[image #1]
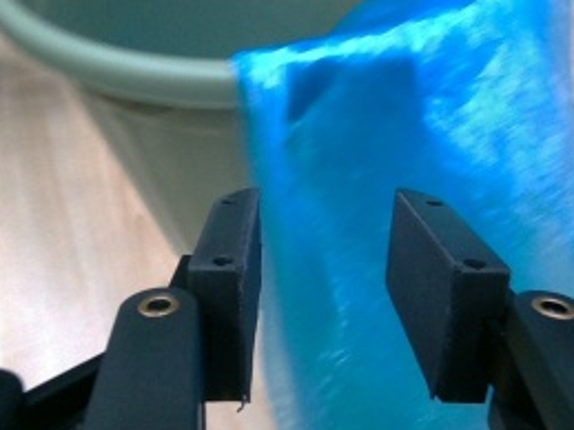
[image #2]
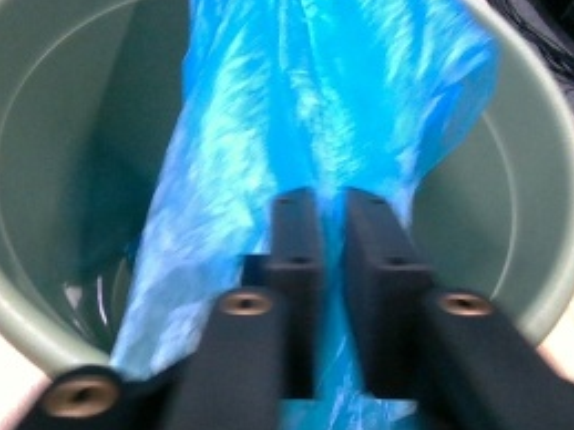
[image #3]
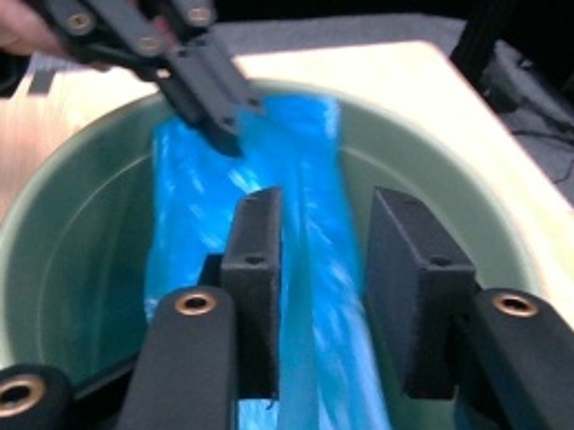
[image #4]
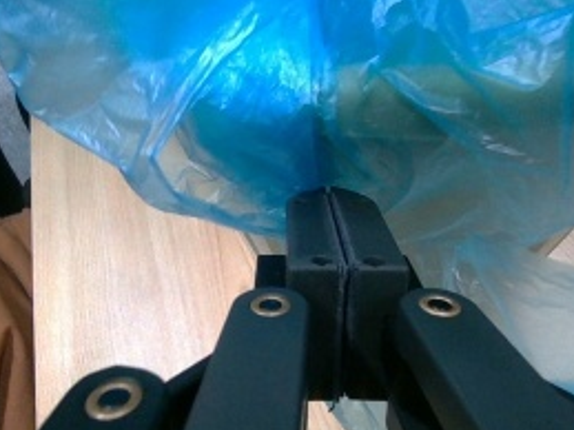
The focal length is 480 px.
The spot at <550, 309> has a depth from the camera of 25.5 centimeters.
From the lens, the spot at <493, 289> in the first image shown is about 7.3 centimeters away.
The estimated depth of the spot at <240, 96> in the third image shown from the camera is 17.1 centimeters.
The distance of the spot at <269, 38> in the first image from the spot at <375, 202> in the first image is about 18.8 centimeters.
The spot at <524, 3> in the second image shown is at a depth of 160.5 centimeters.
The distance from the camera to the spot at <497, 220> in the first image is 13.6 centimeters.
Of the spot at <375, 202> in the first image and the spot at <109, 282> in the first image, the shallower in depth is the spot at <375, 202> in the first image.
